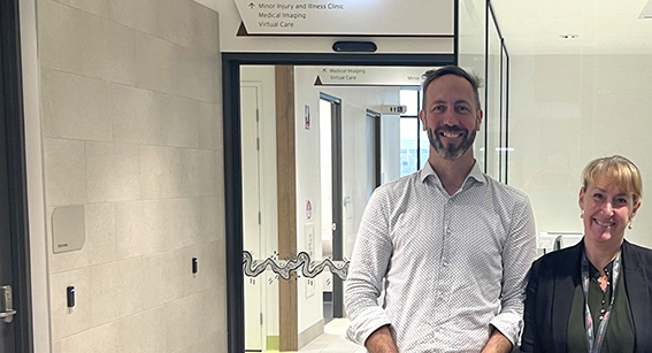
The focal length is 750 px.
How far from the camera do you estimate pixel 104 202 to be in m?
3.53

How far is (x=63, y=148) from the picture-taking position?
128 inches

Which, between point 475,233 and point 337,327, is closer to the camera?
point 475,233

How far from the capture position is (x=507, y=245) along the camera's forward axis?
1984 mm

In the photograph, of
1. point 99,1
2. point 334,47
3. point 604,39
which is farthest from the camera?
point 334,47

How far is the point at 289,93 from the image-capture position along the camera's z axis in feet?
16.5

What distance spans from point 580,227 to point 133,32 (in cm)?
253

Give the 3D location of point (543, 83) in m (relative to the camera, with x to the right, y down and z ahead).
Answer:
(0.68, -0.29, 2.32)

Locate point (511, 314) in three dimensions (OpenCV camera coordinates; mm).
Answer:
(482, 359, 1915)

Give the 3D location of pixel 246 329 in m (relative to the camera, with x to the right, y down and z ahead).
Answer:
(-0.55, 1.05, 5.13)

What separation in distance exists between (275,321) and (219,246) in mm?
704

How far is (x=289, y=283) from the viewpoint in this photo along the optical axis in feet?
16.6

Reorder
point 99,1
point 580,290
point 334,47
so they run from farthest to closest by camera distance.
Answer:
1. point 334,47
2. point 99,1
3. point 580,290

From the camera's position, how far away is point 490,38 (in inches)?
98.0

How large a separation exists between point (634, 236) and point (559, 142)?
1.19 feet

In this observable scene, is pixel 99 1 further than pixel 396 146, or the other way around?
pixel 396 146

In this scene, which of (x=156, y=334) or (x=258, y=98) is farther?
(x=258, y=98)

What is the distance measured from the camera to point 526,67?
236 centimetres

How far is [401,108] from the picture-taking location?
5.00 meters

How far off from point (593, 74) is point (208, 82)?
9.55 ft

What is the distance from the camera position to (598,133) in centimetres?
223

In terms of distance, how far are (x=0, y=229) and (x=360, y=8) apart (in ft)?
8.44

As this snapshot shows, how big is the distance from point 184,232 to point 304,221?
97 centimetres
